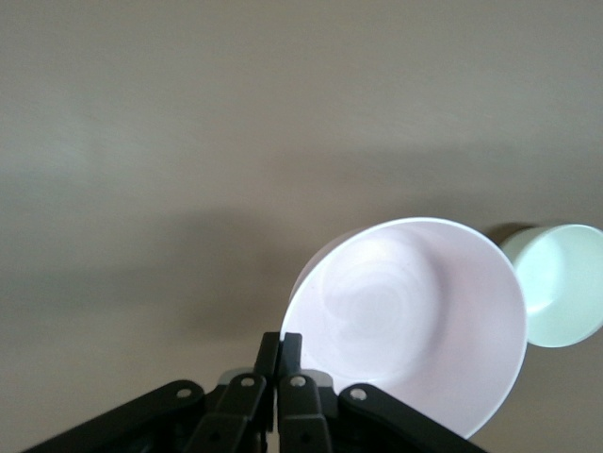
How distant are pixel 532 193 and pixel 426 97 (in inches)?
5.70

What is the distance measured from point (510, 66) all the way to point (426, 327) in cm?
26.9

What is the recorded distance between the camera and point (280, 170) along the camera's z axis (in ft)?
1.048

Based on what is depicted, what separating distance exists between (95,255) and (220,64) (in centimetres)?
19.2

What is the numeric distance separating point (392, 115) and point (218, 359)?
0.275 meters

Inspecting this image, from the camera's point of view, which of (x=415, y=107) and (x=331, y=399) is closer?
(x=331, y=399)

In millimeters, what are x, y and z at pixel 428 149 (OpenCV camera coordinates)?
(113, -74, 334)

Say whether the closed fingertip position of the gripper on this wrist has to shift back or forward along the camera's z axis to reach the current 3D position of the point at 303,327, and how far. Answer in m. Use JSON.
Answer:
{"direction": "forward", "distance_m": 0.029}

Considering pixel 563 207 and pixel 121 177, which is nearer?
pixel 121 177

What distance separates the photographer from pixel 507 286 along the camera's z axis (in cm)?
16.9

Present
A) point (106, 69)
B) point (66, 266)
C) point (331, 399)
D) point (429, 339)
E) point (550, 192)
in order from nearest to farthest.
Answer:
point (331, 399), point (429, 339), point (106, 69), point (66, 266), point (550, 192)

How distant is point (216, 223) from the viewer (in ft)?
1.051

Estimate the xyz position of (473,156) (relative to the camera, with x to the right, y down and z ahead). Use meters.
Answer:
(0.158, -0.070, 0.341)

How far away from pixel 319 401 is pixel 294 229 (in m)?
0.226

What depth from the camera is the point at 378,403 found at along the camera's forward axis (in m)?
0.107

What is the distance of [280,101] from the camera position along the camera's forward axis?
0.309 meters

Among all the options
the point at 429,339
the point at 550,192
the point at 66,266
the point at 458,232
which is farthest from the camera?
the point at 550,192

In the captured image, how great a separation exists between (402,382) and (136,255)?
239 mm

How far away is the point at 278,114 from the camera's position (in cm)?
31.1

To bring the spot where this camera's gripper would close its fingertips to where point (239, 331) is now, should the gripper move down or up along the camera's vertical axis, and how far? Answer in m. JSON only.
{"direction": "down", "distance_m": 0.032}

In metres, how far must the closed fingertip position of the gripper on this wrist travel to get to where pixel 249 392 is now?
0.052

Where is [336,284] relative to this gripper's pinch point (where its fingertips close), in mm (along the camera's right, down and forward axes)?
(28, -33, 32)

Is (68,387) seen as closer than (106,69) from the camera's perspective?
No

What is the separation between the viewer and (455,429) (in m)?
0.174

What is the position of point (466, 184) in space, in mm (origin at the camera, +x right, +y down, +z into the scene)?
(154, -44, 345)

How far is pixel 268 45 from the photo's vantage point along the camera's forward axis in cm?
30.0

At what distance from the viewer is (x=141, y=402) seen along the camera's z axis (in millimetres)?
106
